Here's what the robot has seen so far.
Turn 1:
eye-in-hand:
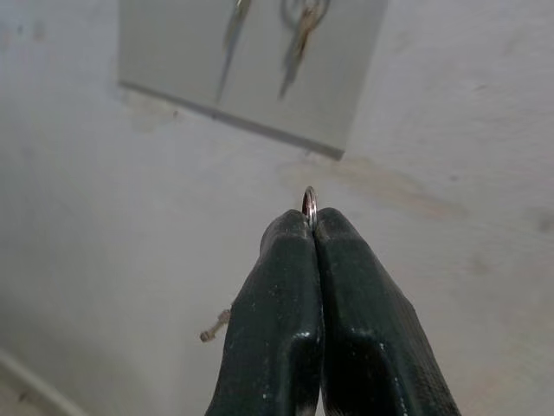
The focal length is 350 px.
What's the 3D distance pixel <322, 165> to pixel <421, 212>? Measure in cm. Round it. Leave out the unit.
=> 10
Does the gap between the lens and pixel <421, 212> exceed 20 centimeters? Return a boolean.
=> True
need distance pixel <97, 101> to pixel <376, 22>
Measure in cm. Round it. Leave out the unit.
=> 36
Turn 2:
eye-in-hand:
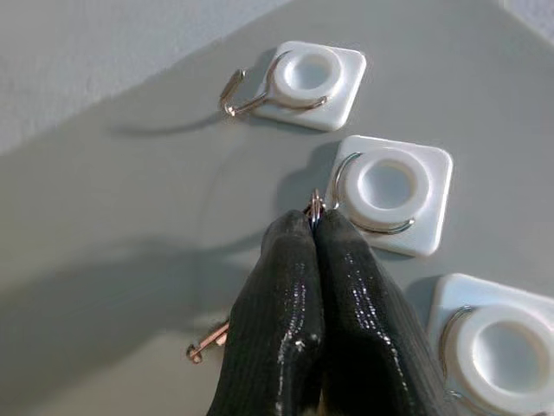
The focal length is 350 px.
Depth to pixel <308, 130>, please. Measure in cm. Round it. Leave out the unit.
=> 15
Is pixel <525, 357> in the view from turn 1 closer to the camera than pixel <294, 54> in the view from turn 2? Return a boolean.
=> False
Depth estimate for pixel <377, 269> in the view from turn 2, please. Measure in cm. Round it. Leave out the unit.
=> 7
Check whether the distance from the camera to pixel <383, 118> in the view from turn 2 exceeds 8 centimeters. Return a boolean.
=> True
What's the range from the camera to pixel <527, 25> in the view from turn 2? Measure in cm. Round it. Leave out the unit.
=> 15
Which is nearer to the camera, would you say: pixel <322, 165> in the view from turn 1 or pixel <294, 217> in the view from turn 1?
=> pixel <294, 217> in the view from turn 1
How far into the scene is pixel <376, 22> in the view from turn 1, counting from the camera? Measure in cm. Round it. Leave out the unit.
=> 28
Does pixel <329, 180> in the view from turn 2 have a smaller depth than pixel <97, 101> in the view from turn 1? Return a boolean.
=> True
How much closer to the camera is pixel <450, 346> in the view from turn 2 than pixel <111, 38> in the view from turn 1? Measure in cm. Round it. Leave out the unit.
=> 31
